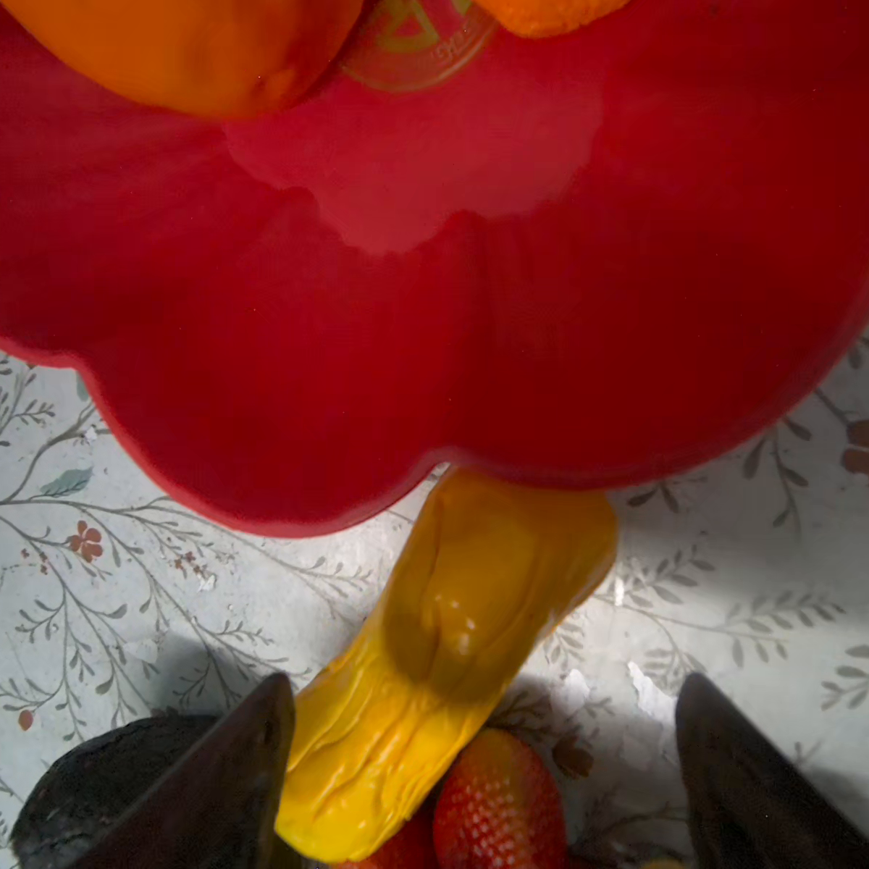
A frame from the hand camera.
Operator: If the photo is rotated 90 degrees clockwise, which ends up farther left: the yellow fruit near column 454, row 638 or the orange fruit near column 178, row 51?
Robot: the yellow fruit
Operator: If a robot sorting these two by position mixed up its rule and ordered them left-to-right instead of right-to-left, which comes first, the yellow fruit near column 454, row 638 or the orange fruit near column 178, row 51?
Robot: the orange fruit
Operator: In a mirrored copy of this image, which would be further right, the orange fruit near column 178, row 51 or the yellow fruit near column 454, row 638?
Robot: the orange fruit
